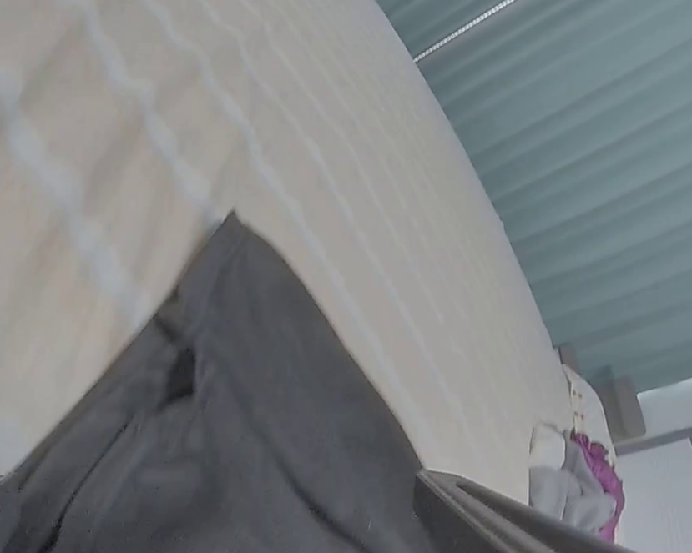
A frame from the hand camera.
Measured from the camera, point (42, 8) is 6.3in away.
The distance of point (2, 67) from point (593, 284) is about 80.4in.
From point (51, 21) to point (176, 51) it is 3.7in.
The straight-line distance between point (42, 8) and point (42, 137) is 3.4in.
